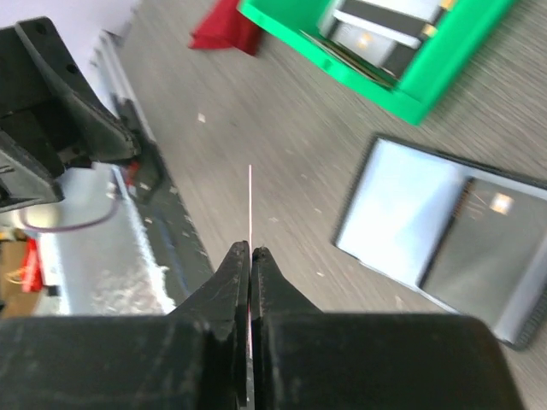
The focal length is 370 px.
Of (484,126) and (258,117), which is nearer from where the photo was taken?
(484,126)

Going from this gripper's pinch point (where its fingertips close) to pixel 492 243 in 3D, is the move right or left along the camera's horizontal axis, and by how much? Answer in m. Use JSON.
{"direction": "right", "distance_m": 0.148}

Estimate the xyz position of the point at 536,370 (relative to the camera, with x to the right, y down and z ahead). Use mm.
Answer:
(161, 101, 229)

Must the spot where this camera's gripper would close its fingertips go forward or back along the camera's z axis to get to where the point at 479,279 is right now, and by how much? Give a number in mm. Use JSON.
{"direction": "forward", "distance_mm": 93}

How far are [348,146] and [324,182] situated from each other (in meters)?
0.039

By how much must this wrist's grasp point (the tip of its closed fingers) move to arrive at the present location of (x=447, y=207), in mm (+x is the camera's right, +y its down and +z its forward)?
(129, -18, 111)

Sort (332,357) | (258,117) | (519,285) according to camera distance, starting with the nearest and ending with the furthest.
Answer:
1. (332,357)
2. (519,285)
3. (258,117)

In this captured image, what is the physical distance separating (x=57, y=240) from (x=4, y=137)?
780 millimetres

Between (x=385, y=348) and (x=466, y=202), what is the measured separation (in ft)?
0.815

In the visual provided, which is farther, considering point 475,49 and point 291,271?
point 291,271

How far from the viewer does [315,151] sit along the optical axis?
356mm

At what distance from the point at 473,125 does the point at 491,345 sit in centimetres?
26.8

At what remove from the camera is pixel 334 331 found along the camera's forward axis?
0.034 meters

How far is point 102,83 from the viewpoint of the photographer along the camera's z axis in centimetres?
72.6

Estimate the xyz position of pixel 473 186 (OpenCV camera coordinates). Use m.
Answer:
(0.132, -0.012, 0.249)

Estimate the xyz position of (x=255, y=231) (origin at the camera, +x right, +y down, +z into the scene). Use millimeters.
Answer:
(-20, 30, 406)

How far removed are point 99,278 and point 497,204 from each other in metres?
0.657

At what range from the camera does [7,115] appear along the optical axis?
0.234 m

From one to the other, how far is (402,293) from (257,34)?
310mm

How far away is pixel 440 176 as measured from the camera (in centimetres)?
26.6

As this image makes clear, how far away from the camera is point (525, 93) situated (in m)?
0.244

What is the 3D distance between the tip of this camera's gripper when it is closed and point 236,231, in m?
0.281

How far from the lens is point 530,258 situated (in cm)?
22.4

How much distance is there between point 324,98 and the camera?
354 millimetres

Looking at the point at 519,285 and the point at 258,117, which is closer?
the point at 519,285

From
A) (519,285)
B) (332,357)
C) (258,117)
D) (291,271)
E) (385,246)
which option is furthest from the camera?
(258,117)

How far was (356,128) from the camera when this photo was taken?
0.327 metres
